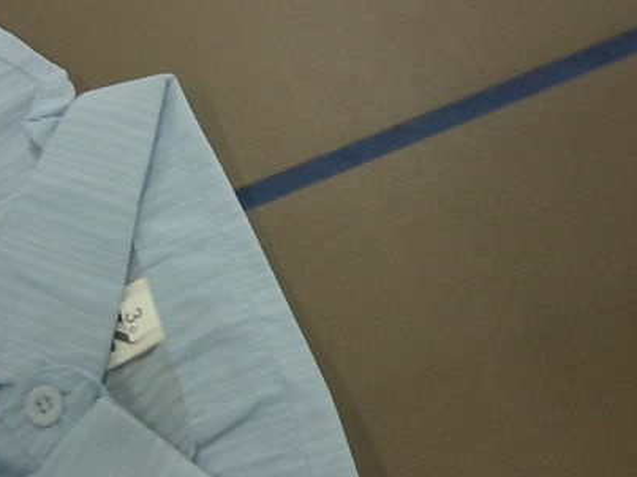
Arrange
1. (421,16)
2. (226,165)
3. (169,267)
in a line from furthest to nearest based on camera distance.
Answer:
1. (421,16)
2. (226,165)
3. (169,267)

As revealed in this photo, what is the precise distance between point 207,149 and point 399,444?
0.123 metres

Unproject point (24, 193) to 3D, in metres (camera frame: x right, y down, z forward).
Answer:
(-0.111, -0.017, 0.269)

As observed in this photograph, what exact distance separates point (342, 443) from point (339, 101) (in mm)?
126

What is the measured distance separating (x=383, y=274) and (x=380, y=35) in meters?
0.104

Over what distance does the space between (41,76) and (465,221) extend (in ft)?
0.609

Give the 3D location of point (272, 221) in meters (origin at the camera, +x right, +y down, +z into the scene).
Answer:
(-0.016, -0.006, 0.257)

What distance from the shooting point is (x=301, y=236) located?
254 millimetres

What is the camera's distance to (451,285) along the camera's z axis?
241mm

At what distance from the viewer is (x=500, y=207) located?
251 mm

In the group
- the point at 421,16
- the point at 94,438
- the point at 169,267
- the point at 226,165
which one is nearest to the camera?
the point at 94,438

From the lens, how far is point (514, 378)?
0.226 m

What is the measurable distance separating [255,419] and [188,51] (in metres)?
0.156

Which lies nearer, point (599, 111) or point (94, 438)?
point (94, 438)

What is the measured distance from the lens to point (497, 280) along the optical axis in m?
0.240

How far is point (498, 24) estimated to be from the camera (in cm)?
28.7

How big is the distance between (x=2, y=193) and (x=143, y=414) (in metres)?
0.111

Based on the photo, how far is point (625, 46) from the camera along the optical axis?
277 mm

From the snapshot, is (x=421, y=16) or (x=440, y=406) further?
(x=421, y=16)

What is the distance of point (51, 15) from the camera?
31.6cm

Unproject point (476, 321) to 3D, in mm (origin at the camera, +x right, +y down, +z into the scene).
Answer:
(49, 26, 235)

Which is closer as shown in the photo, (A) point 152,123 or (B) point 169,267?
(B) point 169,267

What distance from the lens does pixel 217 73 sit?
0.956ft
